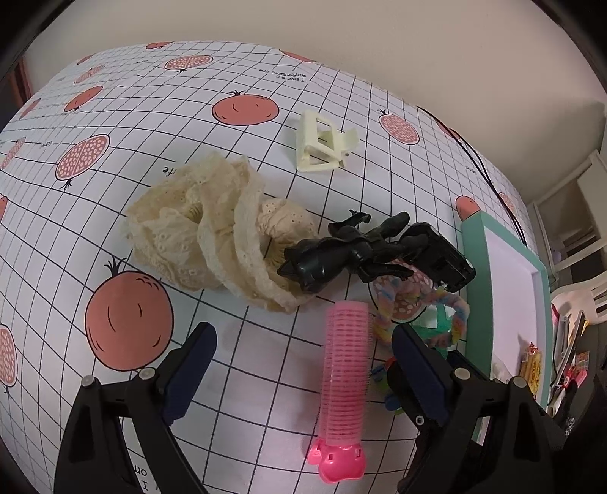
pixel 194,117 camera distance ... 0.17 meters
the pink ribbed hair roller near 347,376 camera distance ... 0.11 meters
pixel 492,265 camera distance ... 0.20 meters
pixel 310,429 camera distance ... 0.11 meters
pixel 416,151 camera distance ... 0.24 meters
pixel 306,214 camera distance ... 0.14 meters
